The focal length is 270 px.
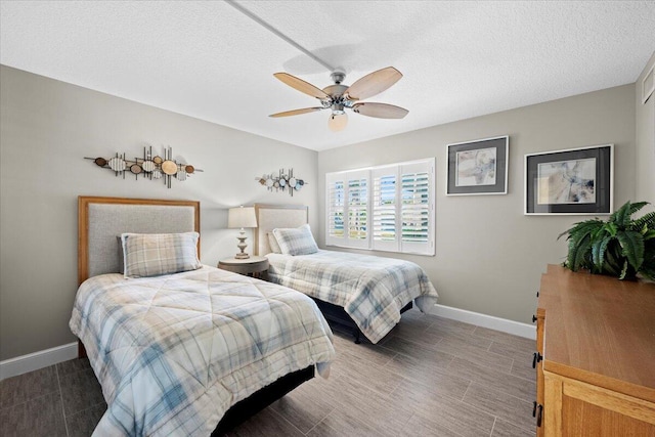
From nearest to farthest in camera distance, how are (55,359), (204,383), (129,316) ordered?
1. (204,383)
2. (129,316)
3. (55,359)

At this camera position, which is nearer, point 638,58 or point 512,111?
point 638,58

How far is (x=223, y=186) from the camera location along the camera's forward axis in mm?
3713

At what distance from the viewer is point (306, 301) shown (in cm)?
196

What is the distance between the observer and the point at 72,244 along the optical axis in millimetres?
2545

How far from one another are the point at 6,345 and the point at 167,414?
2223mm

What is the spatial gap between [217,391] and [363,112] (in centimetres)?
221

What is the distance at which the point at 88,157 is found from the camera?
2.63m

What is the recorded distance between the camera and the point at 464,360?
8.27 feet

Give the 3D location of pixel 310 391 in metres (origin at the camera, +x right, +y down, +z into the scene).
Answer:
(-0.13, 1.32, 2.10)

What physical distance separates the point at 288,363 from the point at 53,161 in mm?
2724

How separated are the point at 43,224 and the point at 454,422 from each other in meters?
3.61

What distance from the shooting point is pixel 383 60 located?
2.12m

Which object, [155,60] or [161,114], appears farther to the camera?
[161,114]

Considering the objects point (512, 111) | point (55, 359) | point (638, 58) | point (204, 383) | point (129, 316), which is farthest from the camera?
point (512, 111)

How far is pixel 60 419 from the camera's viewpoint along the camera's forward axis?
5.90 feet

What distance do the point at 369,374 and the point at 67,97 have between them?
12.0 feet

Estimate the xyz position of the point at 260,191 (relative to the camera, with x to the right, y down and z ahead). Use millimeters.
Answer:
(-1022, -406, 4184)

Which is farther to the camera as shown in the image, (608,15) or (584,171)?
(584,171)

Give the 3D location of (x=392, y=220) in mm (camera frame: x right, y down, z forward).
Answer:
(961, 30, 4055)

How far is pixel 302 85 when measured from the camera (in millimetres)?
1937

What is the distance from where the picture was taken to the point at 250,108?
3.10 meters

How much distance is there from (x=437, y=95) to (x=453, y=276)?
7.15 ft
